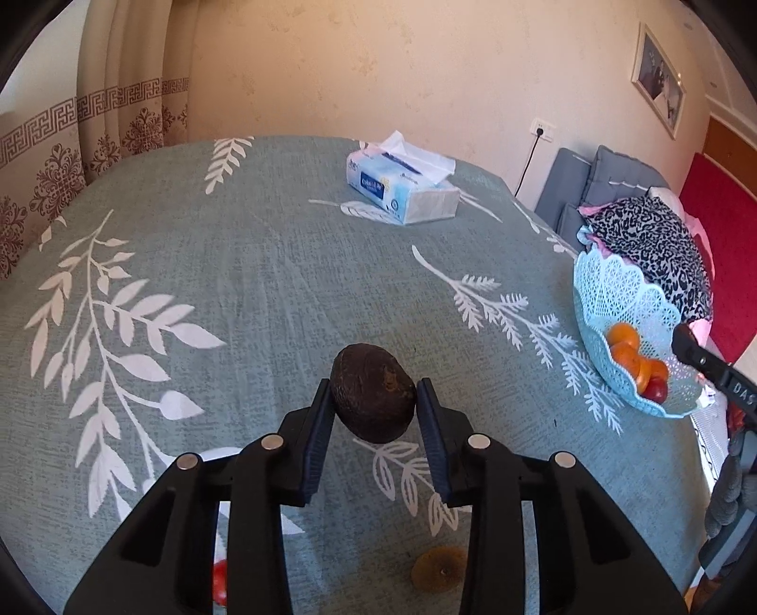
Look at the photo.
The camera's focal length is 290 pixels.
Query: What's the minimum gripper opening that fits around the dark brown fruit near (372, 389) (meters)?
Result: 0.042 m
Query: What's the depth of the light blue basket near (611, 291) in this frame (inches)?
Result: 11.0 in
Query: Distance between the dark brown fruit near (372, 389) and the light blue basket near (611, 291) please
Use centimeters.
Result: 34.9 cm
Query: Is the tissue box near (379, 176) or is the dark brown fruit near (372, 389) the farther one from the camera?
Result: The tissue box
